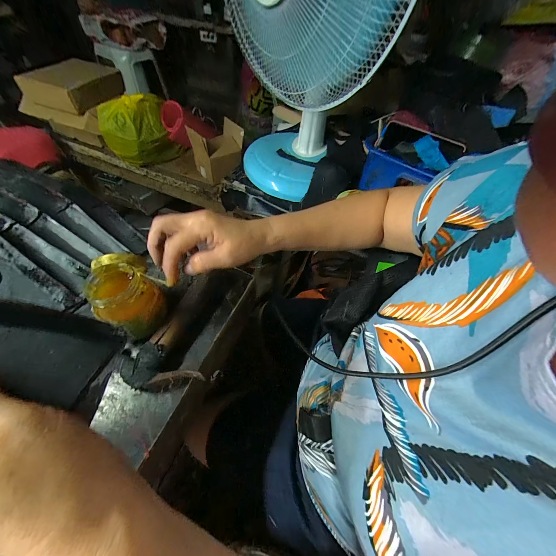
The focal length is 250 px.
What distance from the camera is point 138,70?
1.81 meters

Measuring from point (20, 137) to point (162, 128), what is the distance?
63.0 cm

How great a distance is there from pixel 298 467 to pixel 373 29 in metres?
0.65

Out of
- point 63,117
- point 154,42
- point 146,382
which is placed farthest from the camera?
point 154,42

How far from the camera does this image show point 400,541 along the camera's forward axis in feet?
0.54

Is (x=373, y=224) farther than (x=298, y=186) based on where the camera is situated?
No

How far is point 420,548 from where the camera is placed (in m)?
0.15

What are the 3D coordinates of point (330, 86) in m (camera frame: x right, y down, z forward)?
(0.094, -0.343, 0.454)

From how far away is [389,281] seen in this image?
0.34m

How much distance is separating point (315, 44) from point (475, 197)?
37.4 cm

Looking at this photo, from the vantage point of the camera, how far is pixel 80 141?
1.08 metres

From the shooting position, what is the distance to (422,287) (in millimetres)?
231

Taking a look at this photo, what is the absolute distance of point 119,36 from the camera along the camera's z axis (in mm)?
1518

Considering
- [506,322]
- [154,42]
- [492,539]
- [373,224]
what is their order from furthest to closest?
[154,42] → [373,224] → [506,322] → [492,539]

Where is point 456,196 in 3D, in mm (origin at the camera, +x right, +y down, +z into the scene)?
(167, -76, 237)

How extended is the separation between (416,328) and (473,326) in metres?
0.04

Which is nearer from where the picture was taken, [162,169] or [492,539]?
[492,539]

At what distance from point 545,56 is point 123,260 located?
913mm

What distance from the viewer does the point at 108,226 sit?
399 millimetres

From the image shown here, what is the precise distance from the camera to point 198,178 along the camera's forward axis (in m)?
0.96

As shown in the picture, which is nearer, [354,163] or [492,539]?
[492,539]

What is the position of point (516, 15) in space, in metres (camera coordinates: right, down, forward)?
(0.662, -0.729, 0.702)

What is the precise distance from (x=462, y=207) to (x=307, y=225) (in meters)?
0.16
